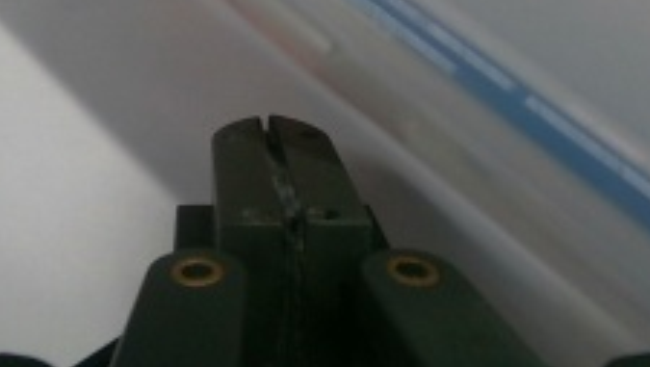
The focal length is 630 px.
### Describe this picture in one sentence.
A dark two-fingered gripper, its fingers nearly closed, points over a pale surface beside a blurry, translucent object with a blue and white strip.

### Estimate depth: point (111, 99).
129 mm.

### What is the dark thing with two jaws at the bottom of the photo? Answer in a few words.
A robot gripper

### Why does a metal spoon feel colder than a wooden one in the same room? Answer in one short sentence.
Metal conducts heat away from your hand faster than wood does.

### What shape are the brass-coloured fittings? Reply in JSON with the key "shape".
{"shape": "ring"}

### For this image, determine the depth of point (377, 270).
75 mm.

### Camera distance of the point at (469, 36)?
136 mm.

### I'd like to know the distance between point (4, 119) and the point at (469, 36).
99 mm.

